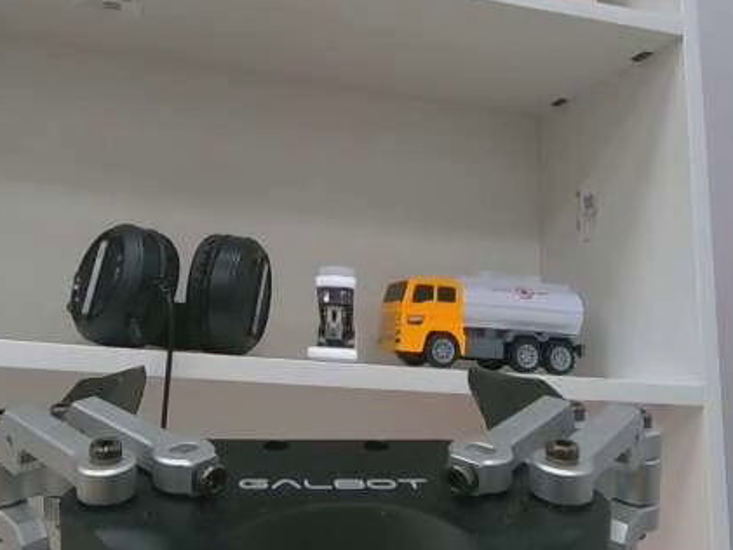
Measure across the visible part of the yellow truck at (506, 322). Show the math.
Actual size ≈ 20.1 cm
Edges: (381, 314), (581, 327)
Size in the image = √((581 − 381)² + (327 − 314)²) = 200 px
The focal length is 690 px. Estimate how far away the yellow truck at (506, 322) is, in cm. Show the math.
Distance = focal length × actual size ÷ size in the image = 690 × 20.1 ÷ 200 = 69.3 cm
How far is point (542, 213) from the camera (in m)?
0.840
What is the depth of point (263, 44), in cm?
72.1
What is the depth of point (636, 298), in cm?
66.8
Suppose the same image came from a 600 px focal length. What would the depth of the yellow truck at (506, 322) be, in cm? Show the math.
Distance = focal length × actual size ÷ size in the image = 600 × 20.1 ÷ 200 = 60.3 cm
